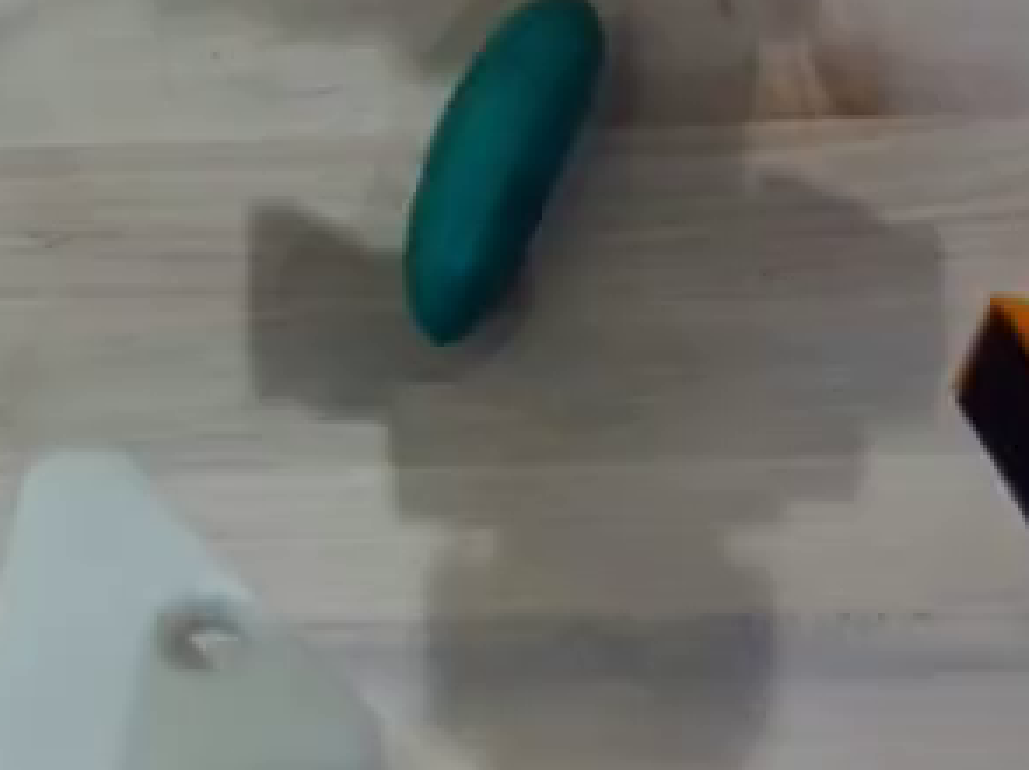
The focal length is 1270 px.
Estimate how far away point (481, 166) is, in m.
0.299
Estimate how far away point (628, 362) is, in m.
0.351
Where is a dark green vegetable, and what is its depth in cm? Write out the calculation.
Position in the image: (519, 106)
Endpoints: (437, 138), (552, 188)
Size in pixels = sqrt((552 - 437)^2 + (188 - 138)^2) = 125 px
True size: about 3.0 cm
Depth = focal length * true size / size in pixels = 1270 * 3.0 / 125 = 30.5 cm
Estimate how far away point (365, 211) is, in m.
0.351
